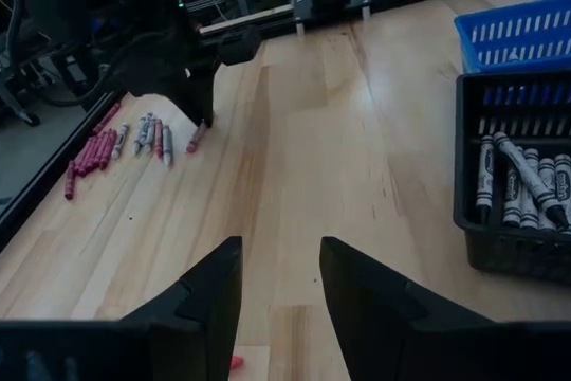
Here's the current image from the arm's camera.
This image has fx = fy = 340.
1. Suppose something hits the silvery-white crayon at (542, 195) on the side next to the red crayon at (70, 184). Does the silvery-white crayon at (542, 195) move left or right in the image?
Right.
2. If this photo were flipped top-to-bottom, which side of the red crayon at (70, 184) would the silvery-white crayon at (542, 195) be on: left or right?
Right.
